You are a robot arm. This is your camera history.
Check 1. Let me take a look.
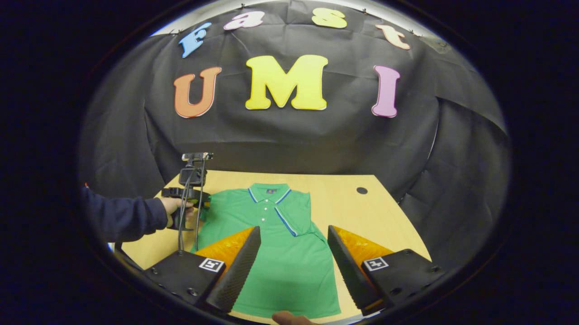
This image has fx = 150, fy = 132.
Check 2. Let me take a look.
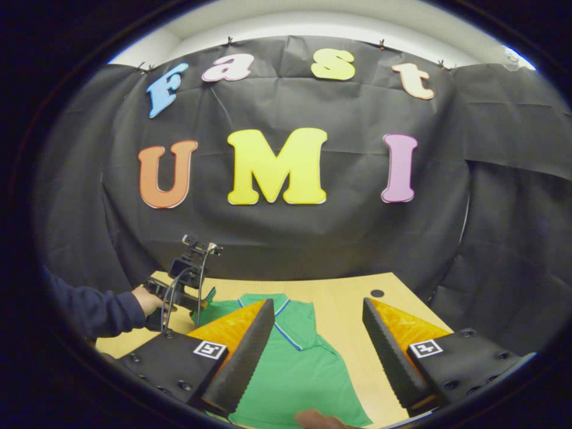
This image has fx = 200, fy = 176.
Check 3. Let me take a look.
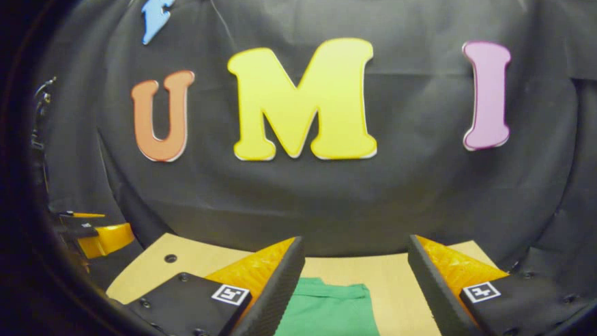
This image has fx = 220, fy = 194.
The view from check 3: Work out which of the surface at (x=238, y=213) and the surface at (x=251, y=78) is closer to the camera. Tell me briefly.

The surface at (x=251, y=78).

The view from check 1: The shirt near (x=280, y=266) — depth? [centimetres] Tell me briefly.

Looks like 27.7 cm.

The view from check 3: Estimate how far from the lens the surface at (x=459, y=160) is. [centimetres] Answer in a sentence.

It's roughly 42.5 cm from the lens.

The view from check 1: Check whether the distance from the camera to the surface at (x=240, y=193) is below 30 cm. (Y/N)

N

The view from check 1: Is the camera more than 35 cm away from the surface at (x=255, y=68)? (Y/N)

Y

